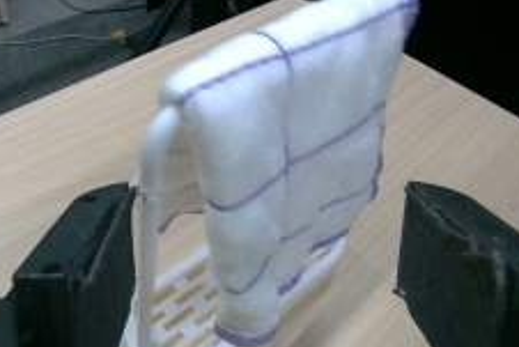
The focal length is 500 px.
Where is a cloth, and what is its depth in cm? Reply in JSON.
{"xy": [279, 97], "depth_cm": 16.7}
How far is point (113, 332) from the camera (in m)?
0.085
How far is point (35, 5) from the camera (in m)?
1.678
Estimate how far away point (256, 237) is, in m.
0.180
